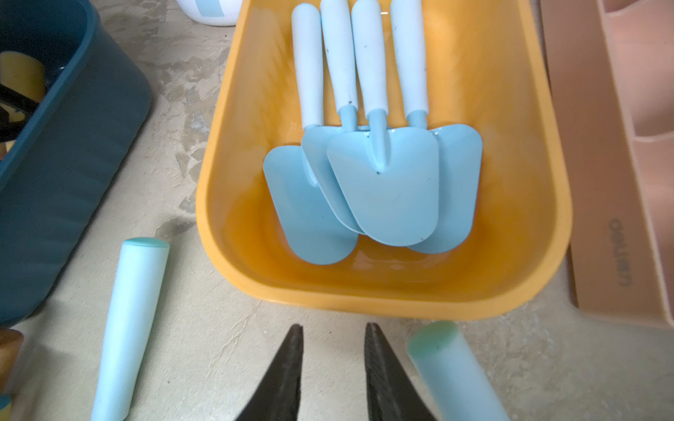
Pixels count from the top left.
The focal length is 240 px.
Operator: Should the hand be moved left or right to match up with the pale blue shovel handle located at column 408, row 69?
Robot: right
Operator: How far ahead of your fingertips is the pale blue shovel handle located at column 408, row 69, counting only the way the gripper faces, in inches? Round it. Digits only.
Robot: 6
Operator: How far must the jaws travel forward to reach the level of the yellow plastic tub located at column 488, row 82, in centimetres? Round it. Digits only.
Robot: 11
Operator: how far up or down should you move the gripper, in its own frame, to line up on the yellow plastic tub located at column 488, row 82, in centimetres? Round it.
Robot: up by 9
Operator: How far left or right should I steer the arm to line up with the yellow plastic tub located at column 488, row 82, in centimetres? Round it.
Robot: right by 10
